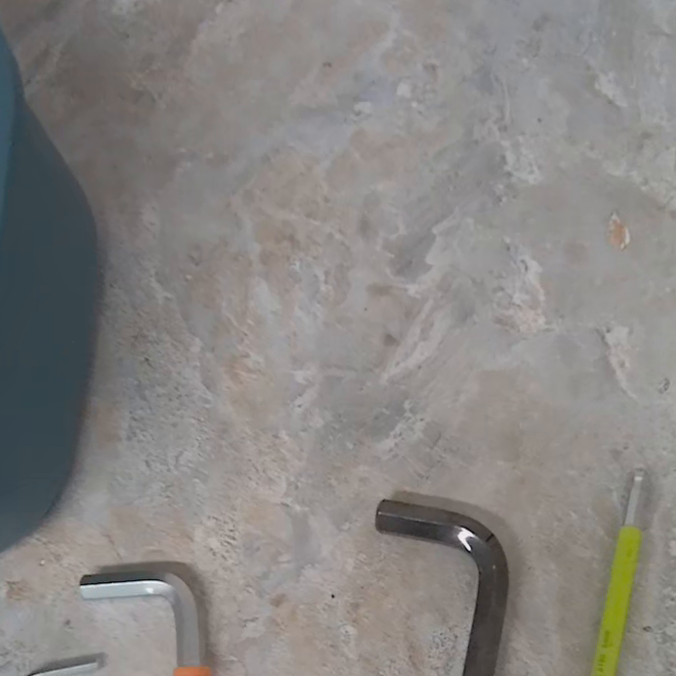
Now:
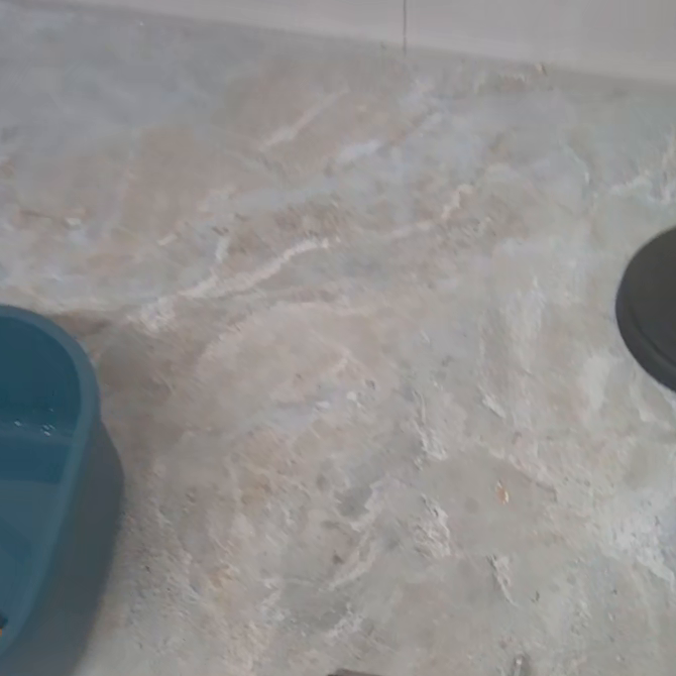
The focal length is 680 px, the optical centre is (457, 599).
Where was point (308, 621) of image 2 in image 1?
[354, 426]
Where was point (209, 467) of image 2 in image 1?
[212, 213]
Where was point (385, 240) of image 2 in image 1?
out of view
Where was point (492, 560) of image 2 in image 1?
[602, 334]
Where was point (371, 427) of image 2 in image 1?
[430, 139]
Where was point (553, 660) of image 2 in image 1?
out of view
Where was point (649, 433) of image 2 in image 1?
out of view
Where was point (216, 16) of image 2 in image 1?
out of view
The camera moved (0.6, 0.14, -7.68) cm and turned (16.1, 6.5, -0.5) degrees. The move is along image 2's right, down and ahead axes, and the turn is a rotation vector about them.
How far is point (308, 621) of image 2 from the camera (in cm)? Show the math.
Same point in image 1: (354, 426)
Lens distortion: small, but non-square pixels can throw off triangulation
Estimated depth ≈ 31.7 cm
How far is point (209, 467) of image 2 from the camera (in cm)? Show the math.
Same point in image 1: (212, 213)
Lens distortion: small, but non-square pixels can throw off triangulation
Estimated depth ≈ 34.2 cm
